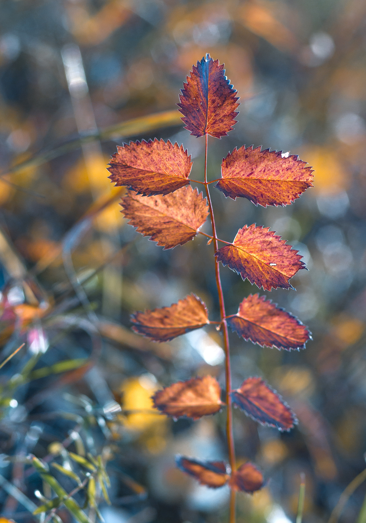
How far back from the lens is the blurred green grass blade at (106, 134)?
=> 0.158 m
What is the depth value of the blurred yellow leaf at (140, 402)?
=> 0.176 m
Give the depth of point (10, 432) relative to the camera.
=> 0.136 m
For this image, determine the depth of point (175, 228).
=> 0.092 m
